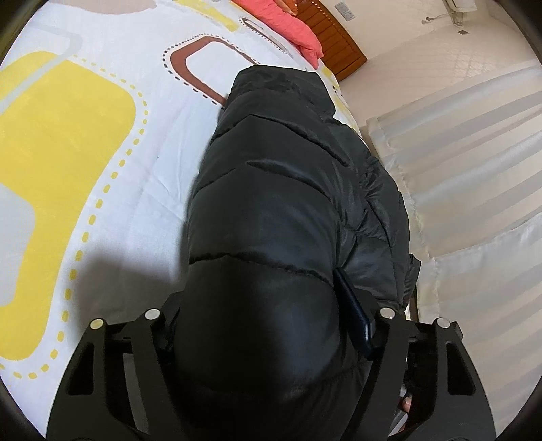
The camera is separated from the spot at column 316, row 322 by 78mm.
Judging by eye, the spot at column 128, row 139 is 113mm from the camera.
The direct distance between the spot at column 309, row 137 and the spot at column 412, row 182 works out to 795mm.
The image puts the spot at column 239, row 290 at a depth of 75mm.
